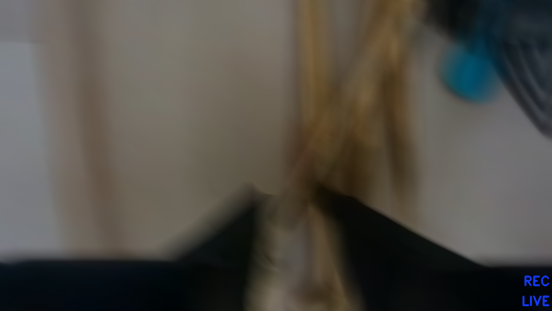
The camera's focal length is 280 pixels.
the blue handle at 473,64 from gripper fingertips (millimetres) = 90
